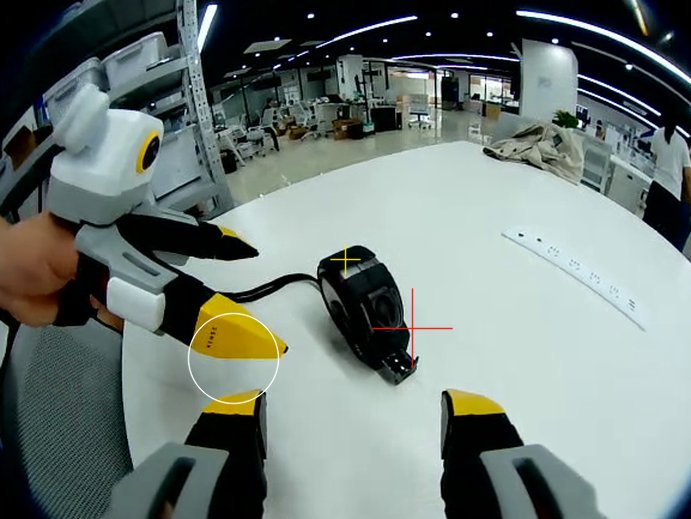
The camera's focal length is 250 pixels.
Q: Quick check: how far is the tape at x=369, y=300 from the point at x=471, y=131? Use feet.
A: 17.6
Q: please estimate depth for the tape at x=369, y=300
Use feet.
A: 0.6
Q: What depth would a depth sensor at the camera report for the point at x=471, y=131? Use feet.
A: 13.7
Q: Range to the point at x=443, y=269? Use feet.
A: 1.0
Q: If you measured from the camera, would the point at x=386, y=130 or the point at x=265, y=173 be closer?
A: point at x=265, y=173
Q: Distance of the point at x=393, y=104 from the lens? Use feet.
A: 15.1
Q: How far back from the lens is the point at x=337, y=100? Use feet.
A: 14.7
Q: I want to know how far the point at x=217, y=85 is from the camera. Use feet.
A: 14.3
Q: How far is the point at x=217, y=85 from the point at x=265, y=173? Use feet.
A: 12.0
